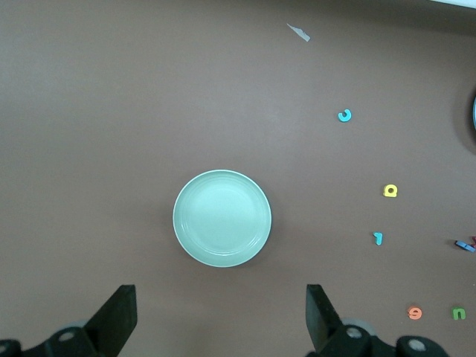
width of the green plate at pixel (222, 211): 19.8 cm.
